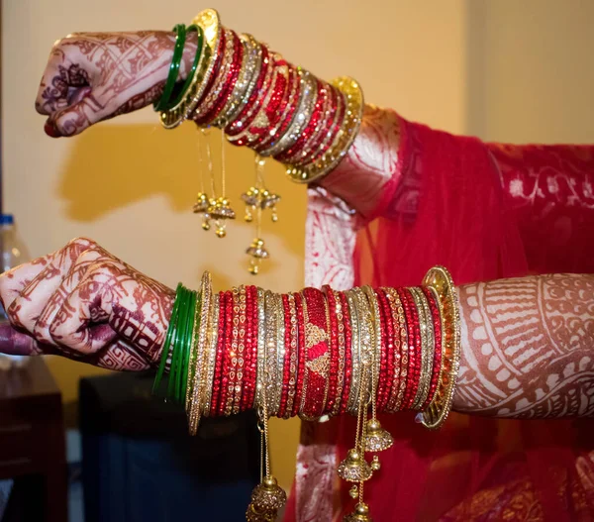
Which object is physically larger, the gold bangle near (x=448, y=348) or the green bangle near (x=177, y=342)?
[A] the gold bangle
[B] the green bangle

A

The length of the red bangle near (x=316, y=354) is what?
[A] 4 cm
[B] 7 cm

B

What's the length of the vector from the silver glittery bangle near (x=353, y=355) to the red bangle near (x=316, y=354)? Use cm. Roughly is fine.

2 cm

